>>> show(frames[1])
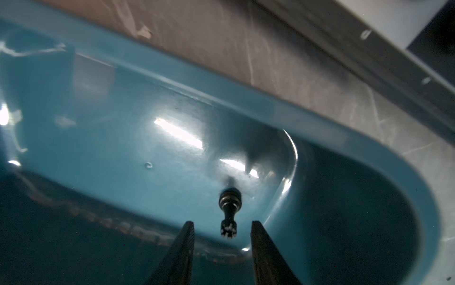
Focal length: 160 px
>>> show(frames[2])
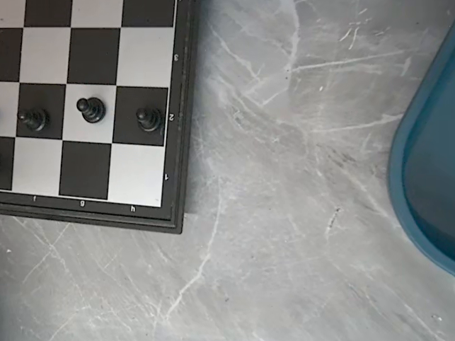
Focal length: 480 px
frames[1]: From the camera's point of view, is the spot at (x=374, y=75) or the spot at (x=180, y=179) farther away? The spot at (x=180, y=179) is more distant.
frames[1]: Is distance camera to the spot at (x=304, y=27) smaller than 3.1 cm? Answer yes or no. No.
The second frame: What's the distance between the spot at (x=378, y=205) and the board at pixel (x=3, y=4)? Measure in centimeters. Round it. 28 cm
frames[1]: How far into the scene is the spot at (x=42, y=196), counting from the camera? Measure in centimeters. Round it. Estimated at 14 cm.
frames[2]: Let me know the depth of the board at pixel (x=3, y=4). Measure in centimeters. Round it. About 32 cm.
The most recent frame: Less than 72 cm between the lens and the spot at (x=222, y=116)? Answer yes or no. Yes.
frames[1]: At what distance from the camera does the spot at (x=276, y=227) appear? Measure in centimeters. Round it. 13 cm from the camera.
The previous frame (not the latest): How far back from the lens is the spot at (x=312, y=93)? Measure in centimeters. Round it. The depth is 10 cm.
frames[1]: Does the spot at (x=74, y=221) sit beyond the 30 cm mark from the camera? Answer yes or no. No.
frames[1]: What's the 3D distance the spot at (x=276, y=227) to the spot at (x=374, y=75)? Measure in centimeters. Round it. It's about 11 cm.
